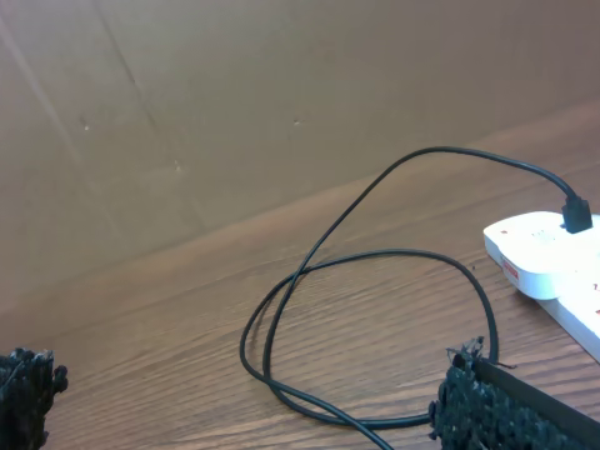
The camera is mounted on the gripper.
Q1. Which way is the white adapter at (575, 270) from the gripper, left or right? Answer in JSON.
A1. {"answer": "right"}

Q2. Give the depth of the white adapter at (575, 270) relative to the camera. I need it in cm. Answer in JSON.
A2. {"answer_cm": 25.6}

